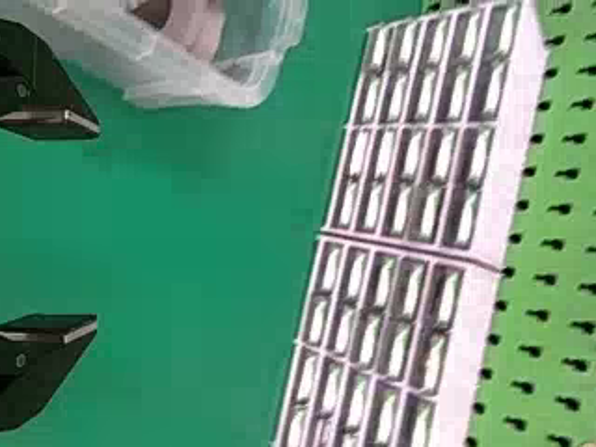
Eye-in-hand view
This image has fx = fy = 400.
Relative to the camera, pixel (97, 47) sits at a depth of 0.268 meters.
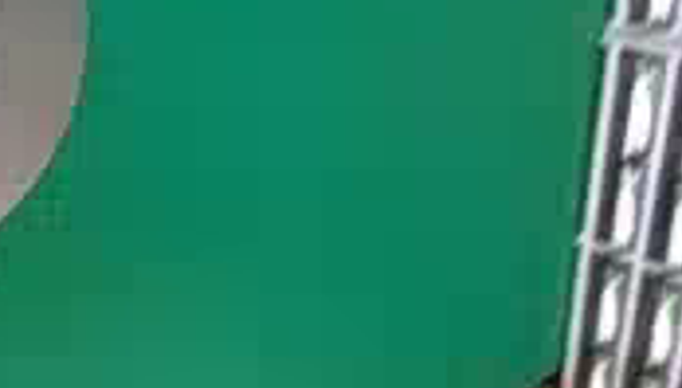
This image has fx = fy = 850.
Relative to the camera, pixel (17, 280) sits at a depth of 0.360 meters.
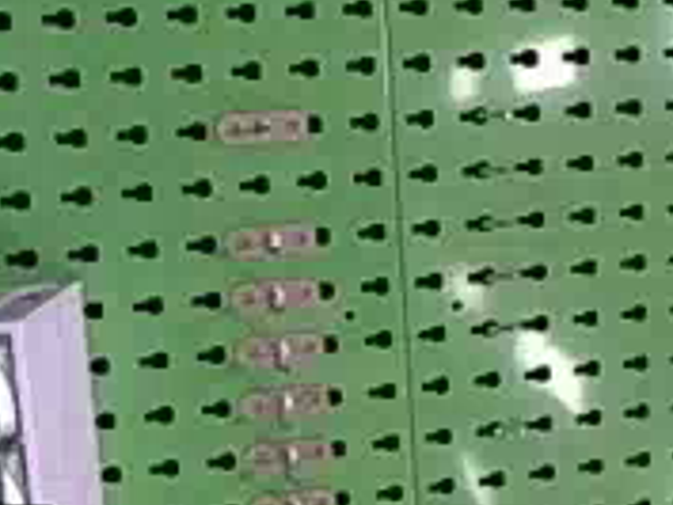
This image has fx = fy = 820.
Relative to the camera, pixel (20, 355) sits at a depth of 0.596 meters.
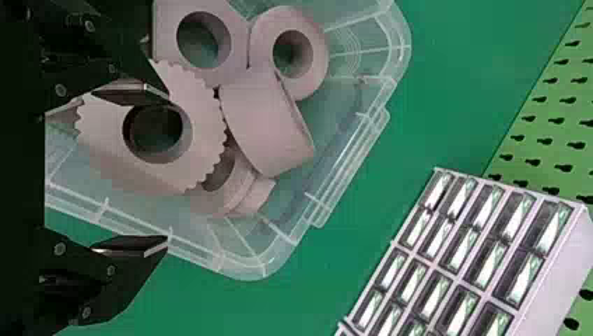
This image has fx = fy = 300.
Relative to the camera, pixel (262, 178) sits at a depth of 0.302 meters.
